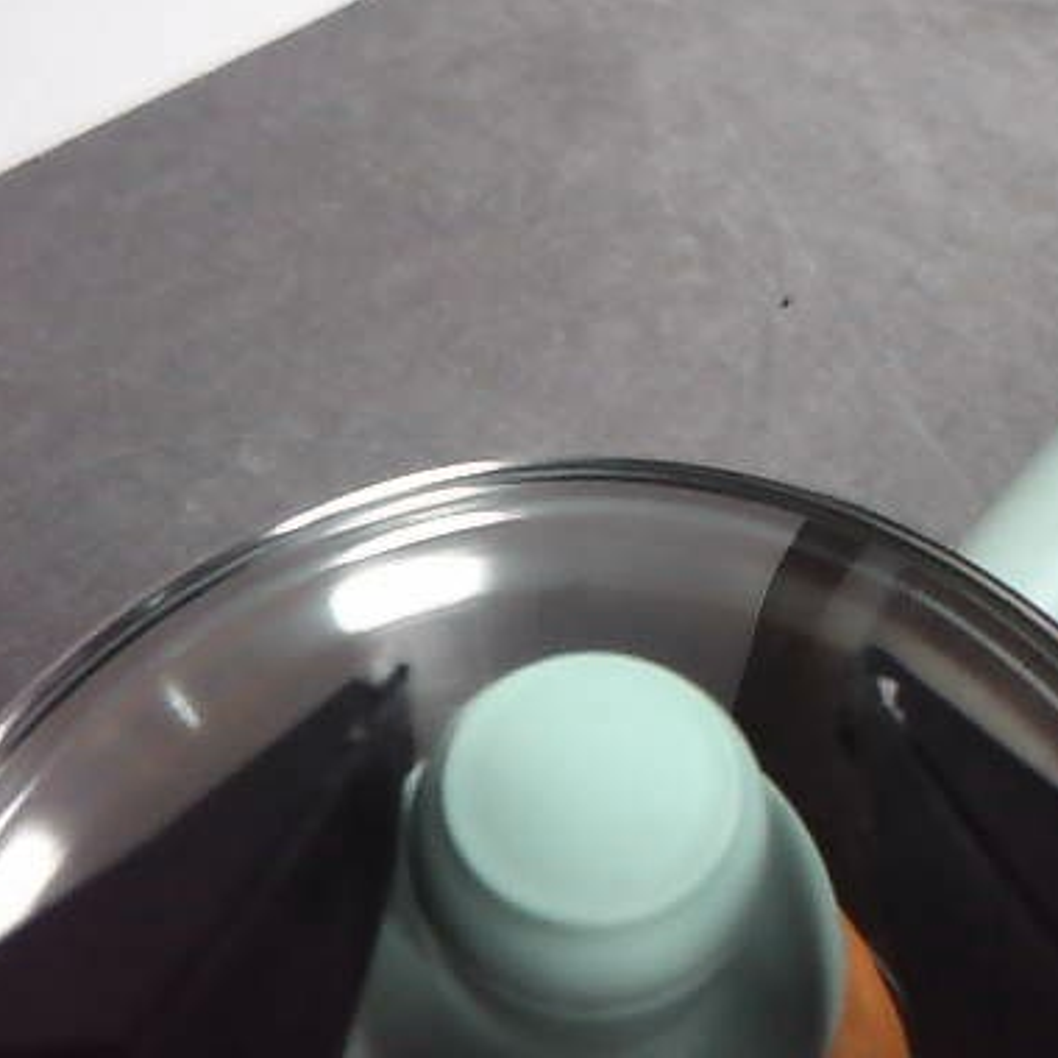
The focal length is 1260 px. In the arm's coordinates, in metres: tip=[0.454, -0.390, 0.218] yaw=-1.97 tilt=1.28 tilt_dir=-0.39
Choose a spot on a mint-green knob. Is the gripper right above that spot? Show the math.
Mint-green knob: pixel (588, 792)
Where the gripper would land: (640, 694)
Offset right in the image: about -0.005 m
Offset up in the image: about -0.014 m
Image right, in the arm's axes = (cos(yaw), sin(yaw)) = (cos(-1.97), sin(-1.97)) = (-0.389, -0.921)
Image up, in the arm's axes = (-sin(yaw), cos(yaw)) = (0.921, -0.389)
Move = offset right * image right + offset up * image up = -0.005 * (-0.389, -0.921) + (-0.014) * (0.921, -0.389) = (-0.011, 0.010) m
Goal = tip + move = (0.454, -0.390) + (-0.011, 0.010) = (0.443, -0.380) m
Distance to move = sqrt((-0.011)^2 + 0.010^2) = 0.015 m
Lined up (within 0.02 m)? 0.015 < 0.02, so yes
